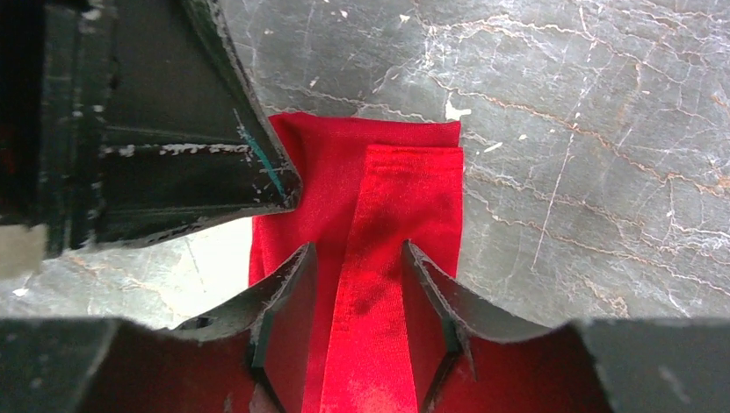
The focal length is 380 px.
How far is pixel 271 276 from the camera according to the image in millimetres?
107

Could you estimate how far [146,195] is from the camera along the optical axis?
96mm

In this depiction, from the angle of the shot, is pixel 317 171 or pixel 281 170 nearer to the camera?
pixel 281 170

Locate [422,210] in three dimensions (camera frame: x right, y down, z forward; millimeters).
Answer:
(25, 2, 164)

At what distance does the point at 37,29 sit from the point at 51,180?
2.5cm

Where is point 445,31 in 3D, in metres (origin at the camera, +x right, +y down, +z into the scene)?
(0.035, -0.076, 0.163)

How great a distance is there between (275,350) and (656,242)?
0.561 ft

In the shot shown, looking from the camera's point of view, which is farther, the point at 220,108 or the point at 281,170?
the point at 281,170

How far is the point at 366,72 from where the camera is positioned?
6.57 inches

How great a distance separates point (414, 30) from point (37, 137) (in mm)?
142

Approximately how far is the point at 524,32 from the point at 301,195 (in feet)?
0.387

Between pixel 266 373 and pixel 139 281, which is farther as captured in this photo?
pixel 139 281

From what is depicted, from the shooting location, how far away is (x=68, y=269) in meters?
0.183

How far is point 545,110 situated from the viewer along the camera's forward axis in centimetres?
16.3

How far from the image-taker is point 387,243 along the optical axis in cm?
16.5

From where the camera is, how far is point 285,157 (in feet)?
0.444

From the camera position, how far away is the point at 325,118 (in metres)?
0.166
